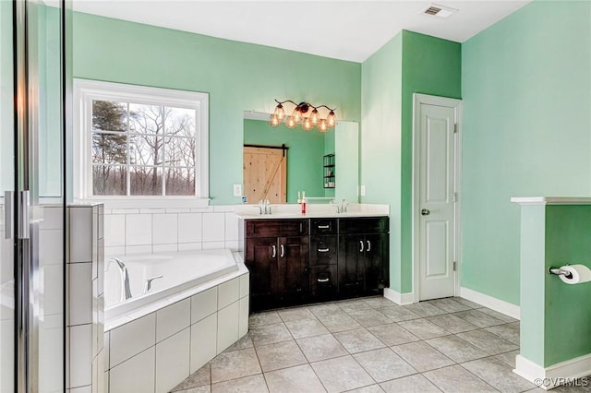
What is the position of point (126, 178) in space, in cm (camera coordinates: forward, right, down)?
(272, -157, -17)

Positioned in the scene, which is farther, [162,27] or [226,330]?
[162,27]

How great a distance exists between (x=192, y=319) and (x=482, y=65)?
10.9ft

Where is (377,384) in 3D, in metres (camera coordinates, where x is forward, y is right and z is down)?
(1.60, 0.45, 1.03)

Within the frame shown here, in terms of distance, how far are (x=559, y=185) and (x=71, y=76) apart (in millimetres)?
3047

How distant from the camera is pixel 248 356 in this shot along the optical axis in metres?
1.88

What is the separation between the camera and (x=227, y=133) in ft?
9.76

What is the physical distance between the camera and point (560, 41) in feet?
7.23

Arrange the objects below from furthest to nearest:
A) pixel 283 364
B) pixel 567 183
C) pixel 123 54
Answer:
1. pixel 123 54
2. pixel 567 183
3. pixel 283 364

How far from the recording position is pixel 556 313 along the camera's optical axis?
1639mm

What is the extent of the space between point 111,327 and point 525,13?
3.63 metres

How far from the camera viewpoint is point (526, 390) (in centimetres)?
155

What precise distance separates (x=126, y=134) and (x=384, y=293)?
2972 millimetres

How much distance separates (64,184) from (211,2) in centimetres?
210

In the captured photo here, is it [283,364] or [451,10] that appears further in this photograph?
[451,10]

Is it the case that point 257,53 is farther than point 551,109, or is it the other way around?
point 257,53

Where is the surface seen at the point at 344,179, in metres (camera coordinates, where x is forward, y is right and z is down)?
(3.45, 0.58, -0.20)

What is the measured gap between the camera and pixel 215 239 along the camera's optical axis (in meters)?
2.90

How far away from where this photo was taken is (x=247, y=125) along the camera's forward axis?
10.0 feet

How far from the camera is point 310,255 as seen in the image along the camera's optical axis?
9.07 feet

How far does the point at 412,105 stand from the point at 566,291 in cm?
191

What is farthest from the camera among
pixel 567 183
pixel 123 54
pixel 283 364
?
pixel 123 54

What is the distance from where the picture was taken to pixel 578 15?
2.09m
